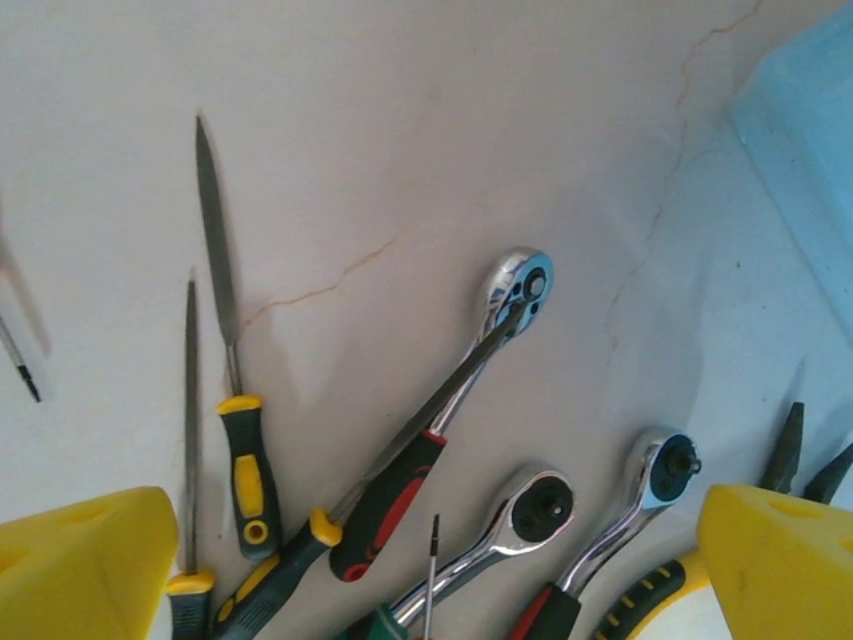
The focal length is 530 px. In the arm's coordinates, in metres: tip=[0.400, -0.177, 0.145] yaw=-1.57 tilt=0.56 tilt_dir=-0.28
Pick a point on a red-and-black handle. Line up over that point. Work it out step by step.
Red-and-black handle: pixel (377, 514)
Spot straight below the gripper: (384, 432)
Gap right in the image ≈ -0.004 m
Gap up in the image ≈ -0.029 m
Image right, in the arm's axes = (cos(yaw), sin(yaw)) = (cos(-1.57), sin(-1.57)) = (0.001, -1.000)
Image up, in the arm's axes = (-sin(yaw), cos(yaw)) = (1.000, 0.001)
Move = gap right · image right + gap up · image up = -0.004 · (0.001, -1.000) + (-0.029) · (1.000, 0.001) = (-0.029, 0.004) m
Goal = tip + move = (0.400, -0.177) + (-0.029, 0.004) = (0.371, -0.173) m
Distance to move = √((-0.029)² + 0.004²) = 0.029 m
Lined up before the move (within 0.02 m)? 0.029 ≥ 0.02, so no
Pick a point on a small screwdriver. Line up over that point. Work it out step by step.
Small screwdriver: pixel (188, 590)
Spot straight below the gripper: (384, 432)
Gap right in the image ≈ -0.073 m
Gap up in the image ≈ -0.054 m
Image right, in the arm's axes = (cos(yaw), sin(yaw)) = (cos(-1.57), sin(-1.57)) = (0.001, -1.000)
Image up, in the arm's axes = (-sin(yaw), cos(yaw)) = (1.000, 0.001)
Move = gap right · image right + gap up · image up = -0.073 · (0.001, -1.000) + (-0.054) · (1.000, 0.001) = (-0.054, 0.073) m
Goal = tip + move = (0.400, -0.177) + (-0.054, 0.073) = (0.346, -0.104) m
Distance to move = √((-0.054)² + 0.073²) = 0.091 m
Lined up before the move (within 0.02 m)? 0.091 ≥ 0.02, so no
